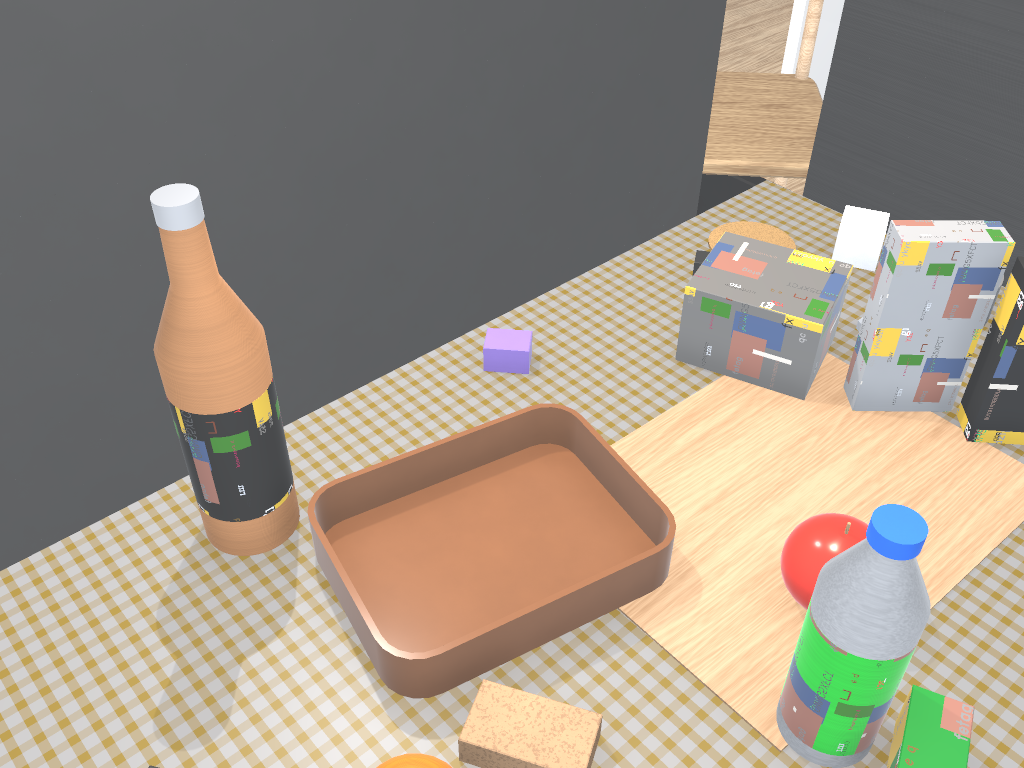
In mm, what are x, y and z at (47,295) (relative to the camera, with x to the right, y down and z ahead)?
(-379, -72, 806)

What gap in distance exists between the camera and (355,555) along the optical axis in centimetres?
77.9

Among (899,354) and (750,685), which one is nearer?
(750,685)

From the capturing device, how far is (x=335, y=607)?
747 mm

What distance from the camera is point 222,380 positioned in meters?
0.673

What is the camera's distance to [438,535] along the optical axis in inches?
31.32

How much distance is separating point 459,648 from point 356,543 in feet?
0.522

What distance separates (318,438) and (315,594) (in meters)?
0.176

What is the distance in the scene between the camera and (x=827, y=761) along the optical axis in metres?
0.644

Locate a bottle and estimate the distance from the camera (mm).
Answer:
(220, 389), 677 mm

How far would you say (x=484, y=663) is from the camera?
27.31 inches

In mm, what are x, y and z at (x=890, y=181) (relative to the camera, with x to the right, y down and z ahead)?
(483, -258, 1261)

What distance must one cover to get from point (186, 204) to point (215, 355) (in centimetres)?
10.6

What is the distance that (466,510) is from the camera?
817mm

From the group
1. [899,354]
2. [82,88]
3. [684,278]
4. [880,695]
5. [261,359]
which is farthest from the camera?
[684,278]

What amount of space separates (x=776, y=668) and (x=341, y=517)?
0.355m

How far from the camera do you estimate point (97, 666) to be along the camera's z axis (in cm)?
70.7

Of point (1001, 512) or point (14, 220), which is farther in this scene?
point (1001, 512)
